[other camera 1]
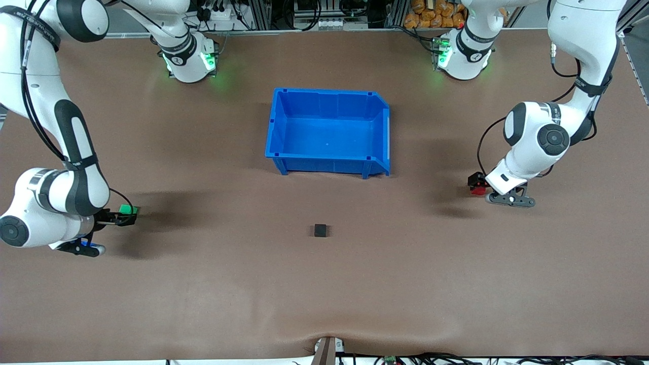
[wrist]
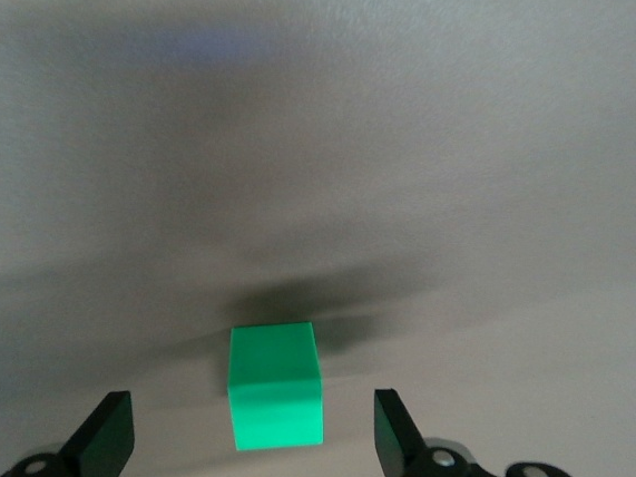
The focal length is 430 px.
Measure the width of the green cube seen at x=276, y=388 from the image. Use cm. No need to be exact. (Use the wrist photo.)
I'd put it at 3 cm.
